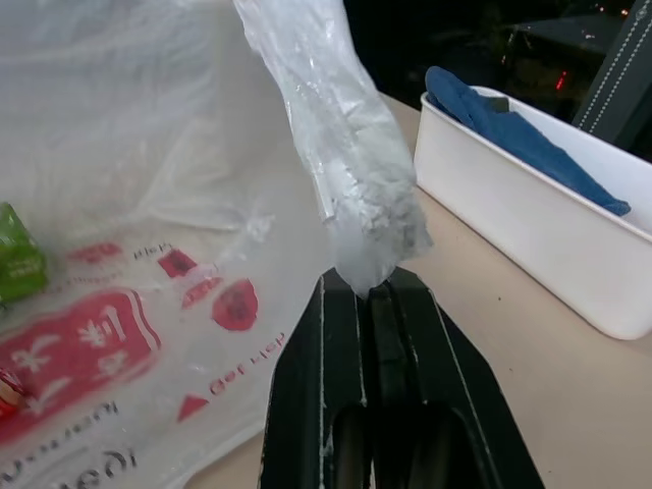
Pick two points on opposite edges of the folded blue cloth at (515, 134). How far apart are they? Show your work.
Physical size ≈ 19.8 cm
Endpoints: (426, 78), (628, 205)
Size in pixels = √((628 − 426)² + (205 − 78)²) = 239 px
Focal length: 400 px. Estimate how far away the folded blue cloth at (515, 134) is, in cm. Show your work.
Distance from the camera = focal length × physical size ÷ size in pixels = 400 × 19.8 ÷ 239 = 33.1 cm
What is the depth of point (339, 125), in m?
0.083
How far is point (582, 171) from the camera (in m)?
0.319
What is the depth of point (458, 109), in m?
0.362
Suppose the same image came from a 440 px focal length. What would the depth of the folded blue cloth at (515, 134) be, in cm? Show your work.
Distance from the camera = focal length × physical size ÷ size in pixels = 440 × 19.8 ÷ 239 = 36.5 cm
